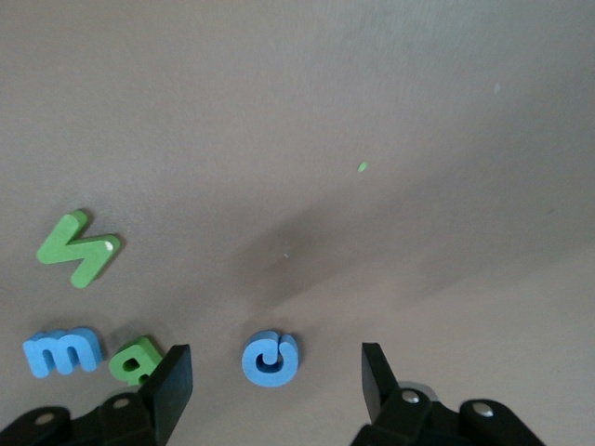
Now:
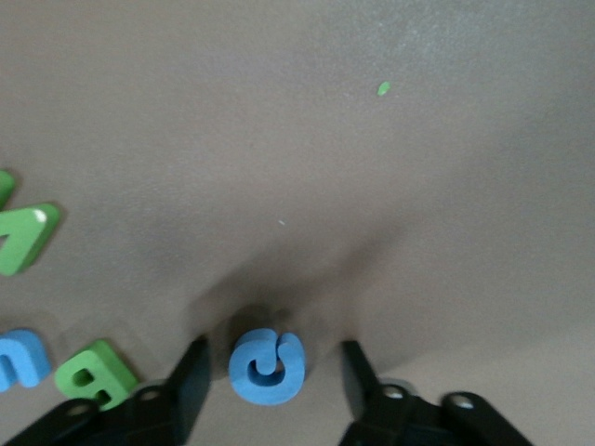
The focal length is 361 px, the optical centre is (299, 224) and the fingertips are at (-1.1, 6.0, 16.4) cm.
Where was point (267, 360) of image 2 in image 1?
[271, 354]
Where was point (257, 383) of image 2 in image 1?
[262, 370]
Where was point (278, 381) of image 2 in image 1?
[278, 369]
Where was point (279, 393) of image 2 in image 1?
[278, 378]
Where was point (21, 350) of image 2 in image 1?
[84, 343]
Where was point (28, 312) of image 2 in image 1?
[90, 315]
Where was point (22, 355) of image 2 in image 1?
[85, 347]
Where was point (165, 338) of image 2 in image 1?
[193, 336]
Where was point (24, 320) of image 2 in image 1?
[86, 320]
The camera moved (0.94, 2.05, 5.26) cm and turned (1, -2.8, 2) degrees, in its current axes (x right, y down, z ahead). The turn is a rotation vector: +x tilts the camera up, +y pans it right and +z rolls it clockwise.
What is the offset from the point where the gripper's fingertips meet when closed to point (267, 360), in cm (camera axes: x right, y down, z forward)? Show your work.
In image 1: (271, 354)
Lens distortion: small
Without the rotation = (271, 354) rotated by (-1, 2.8, -2) degrees = (293, 361)
Parallax in x = 293 − 267 = 26 px
Pixels from centre = 293 − 299 = -6 px
Depth = (focal length × move right − pixels from centre × move ahead) / parallax = (361 × 0.94 − (-6) × 5.26) / 26 = (339.34 − (-31.56)) / 26 = 370.9 / 26 = 14.3 cm
Right of the camera = (x − centre x) × depth / focal length = (267 − 299) × 14.3 / 361 = -1.3 cm
Down from the camera = (y − centre y) × depth / focal length = (360 − 224) × 14.3 / 361 = 5.4 cm
From the fingertips = (right, down, depth) − fingertips = (-1.3, 5.4, 14.3) − (-1.1, 6.0, 16.4) = (-0.2, -0.6, -2.1) cm
Would the fingertips close on that exact spot? yes
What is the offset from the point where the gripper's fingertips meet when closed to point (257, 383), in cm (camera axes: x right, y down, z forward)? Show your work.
In image 1: (262, 370)
Lens distortion: small
Without the rotation = (262, 370) rotated by (-1, 2.8, -2) degrees = (285, 378)
Parallax in x = 285 − 257 = 28 px
Pixels from centre = 285 − 299 = -14 px
Depth = (focal length × move right − pixels from centre × move ahead) / parallax = (361 × 0.94 − (-14) × 5.26) / 28 = (339.34 − (-73.64)) / 28 = 412.98 / 28 = 14.7 cm
Right of the camera = (x − centre x) × depth / focal length = (257 − 299) × 14.7 / 361 = -1.7 cm
Down from the camera = (y − centre y) × depth / focal length = (383 − 224) × 14.7 / 361 = 6.5 cm
From the fingertips = (right, down, depth) − fingertips = (-1.7, 6.5, 14.7) − (-1.1, 6.0, 16.4) = (-0.6, 0.5, -1.7) cm
Would the fingertips close on that exact spot? yes
